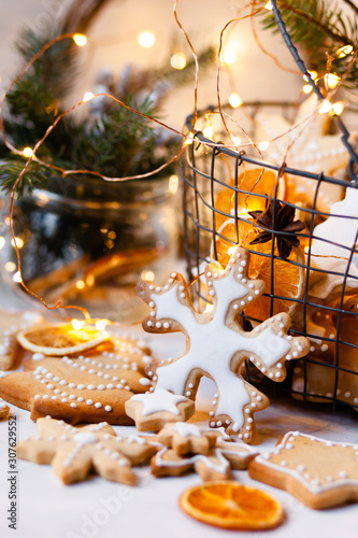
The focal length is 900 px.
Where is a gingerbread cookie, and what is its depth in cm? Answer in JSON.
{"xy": [222, 342], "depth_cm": 49.3}
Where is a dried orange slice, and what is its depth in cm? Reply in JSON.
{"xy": [231, 506], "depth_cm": 42.3}
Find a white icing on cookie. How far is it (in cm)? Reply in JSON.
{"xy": [215, 347], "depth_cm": 49.4}
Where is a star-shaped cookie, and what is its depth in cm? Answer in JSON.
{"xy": [85, 451], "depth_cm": 45.2}
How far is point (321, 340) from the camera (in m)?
0.515
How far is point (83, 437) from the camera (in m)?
0.460
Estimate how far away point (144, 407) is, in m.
0.485
